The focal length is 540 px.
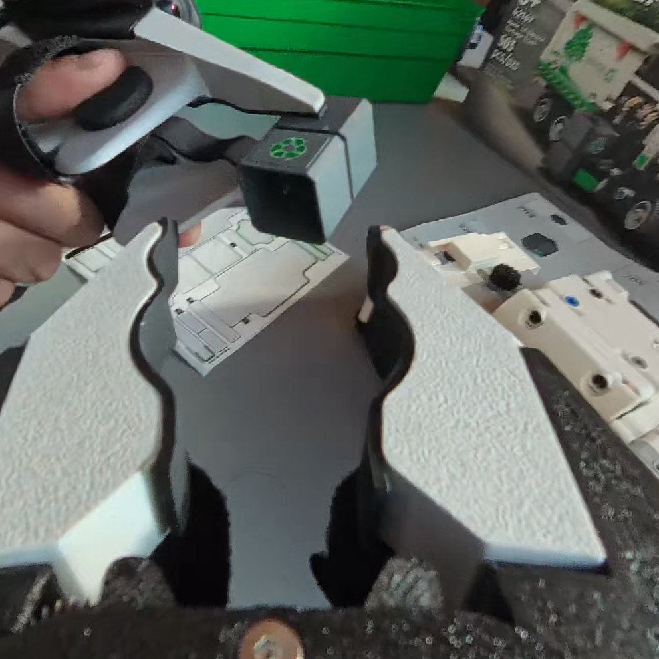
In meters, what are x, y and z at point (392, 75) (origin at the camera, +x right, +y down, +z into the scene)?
(0.058, -0.256, 0.518)

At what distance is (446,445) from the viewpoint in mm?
78

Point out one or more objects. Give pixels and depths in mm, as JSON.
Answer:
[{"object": "dark grey desk", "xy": [263, 427], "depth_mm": 262}, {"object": "small lego bin", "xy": [290, 185], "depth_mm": 132}, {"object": "bright green bin", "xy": [318, 20], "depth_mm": 437}]

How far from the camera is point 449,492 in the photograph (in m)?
0.072

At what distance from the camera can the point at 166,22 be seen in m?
0.149

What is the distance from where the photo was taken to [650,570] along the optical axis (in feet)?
0.218

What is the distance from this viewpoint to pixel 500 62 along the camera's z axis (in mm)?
501

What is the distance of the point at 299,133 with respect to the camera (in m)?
0.138

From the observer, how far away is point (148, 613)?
54 millimetres

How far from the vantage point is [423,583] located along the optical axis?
0.062 meters
